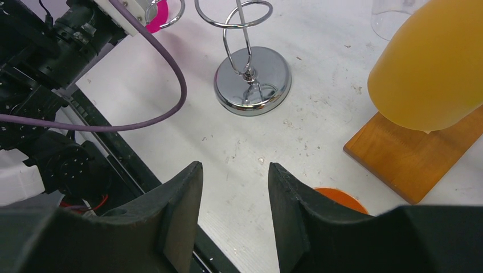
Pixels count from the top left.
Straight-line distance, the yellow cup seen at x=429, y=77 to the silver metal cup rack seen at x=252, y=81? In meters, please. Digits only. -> 0.32
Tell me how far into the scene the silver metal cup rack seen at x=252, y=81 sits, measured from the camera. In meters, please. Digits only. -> 0.46
